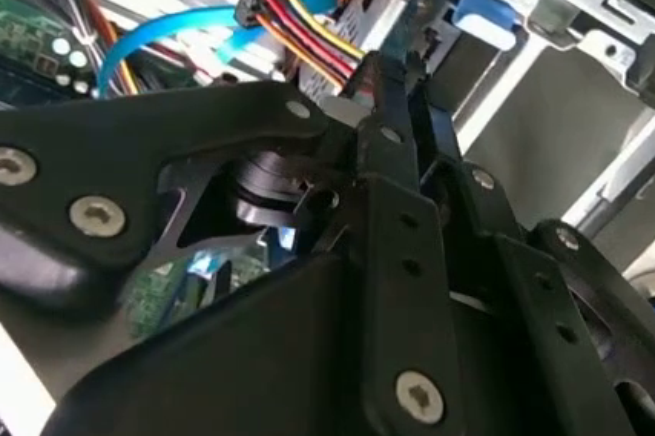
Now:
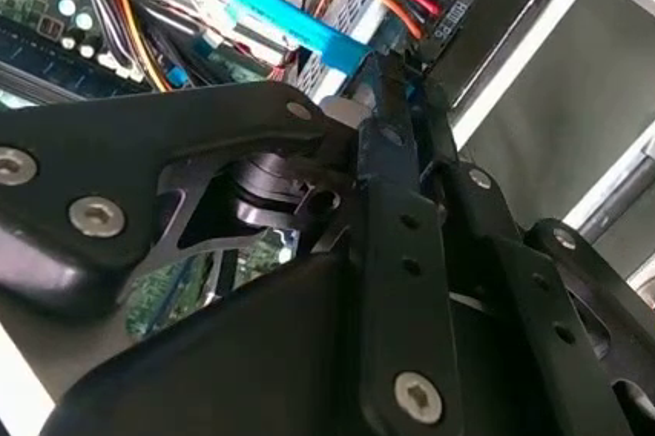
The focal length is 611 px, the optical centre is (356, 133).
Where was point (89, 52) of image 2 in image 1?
[84, 88]
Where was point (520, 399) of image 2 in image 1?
on the gripper
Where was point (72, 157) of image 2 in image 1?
on the gripper
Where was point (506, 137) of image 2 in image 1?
[482, 162]
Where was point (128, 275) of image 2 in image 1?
on the gripper
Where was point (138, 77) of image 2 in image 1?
hidden
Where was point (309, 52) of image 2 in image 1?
hidden
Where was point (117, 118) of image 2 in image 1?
on the gripper
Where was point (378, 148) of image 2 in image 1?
on the gripper
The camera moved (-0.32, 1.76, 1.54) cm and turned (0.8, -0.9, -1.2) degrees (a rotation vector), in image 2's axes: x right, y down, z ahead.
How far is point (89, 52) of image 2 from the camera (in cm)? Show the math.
In image 1: (84, 88)
Lens distortion: small
With the camera's turn undone = (84, 88) rotated by (-0.8, 0.9, 1.2) degrees = (97, 91)
Disparity in y = 91 - 52 = 39 px
Pixels from centre = 91 - 133 = -42 px
Depth = (focal length * move down - pixels from centre * move ahead) / disparity = (611 * 1.76 - (-42) * 1.54) / 39 = (1075.36 - (-64.68)) / 39 = 1140.04 / 39 = 29.2 cm
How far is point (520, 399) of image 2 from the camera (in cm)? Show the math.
In image 1: it moves with the camera, so can't triangulate
Depth ≈ 7.8 cm
